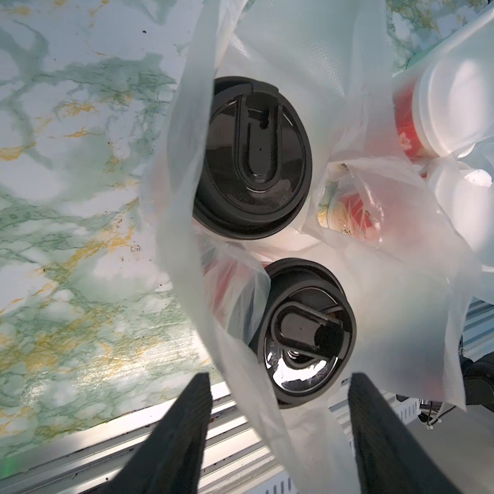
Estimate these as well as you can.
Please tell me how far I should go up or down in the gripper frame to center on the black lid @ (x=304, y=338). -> 4.2 cm down
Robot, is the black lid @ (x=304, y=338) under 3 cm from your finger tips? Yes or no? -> no
